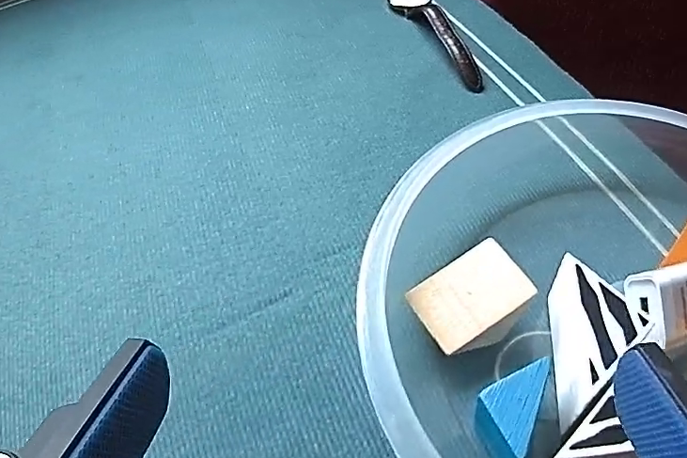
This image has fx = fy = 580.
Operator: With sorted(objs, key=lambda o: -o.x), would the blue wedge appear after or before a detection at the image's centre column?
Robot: before
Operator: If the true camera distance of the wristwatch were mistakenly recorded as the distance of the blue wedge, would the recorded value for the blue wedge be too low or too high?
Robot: too high
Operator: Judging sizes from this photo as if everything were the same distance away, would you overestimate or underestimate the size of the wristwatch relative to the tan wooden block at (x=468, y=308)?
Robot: underestimate
